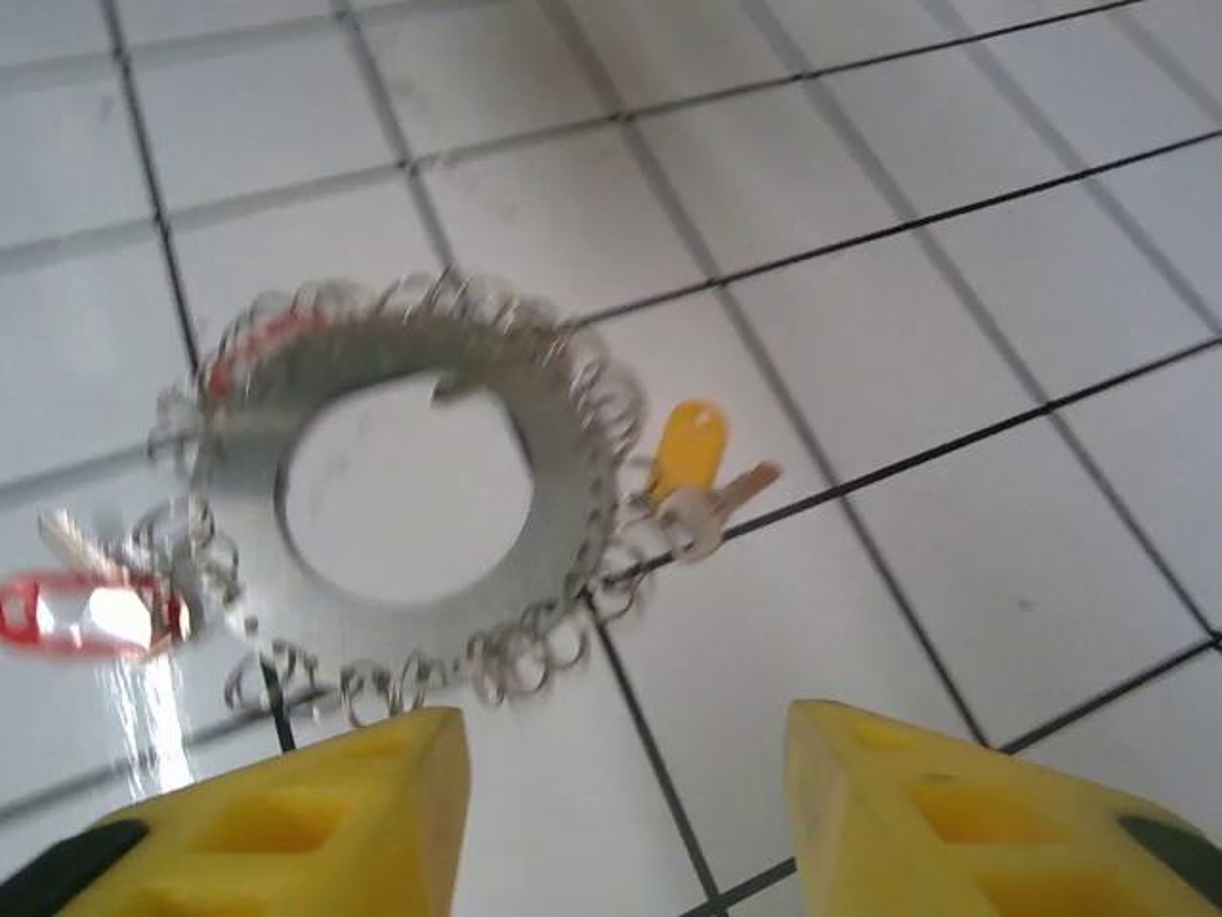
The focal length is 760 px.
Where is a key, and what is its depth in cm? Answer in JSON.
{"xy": [697, 430], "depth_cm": 27.6}
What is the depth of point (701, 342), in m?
0.296
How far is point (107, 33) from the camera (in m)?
0.338
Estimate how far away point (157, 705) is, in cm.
22.3
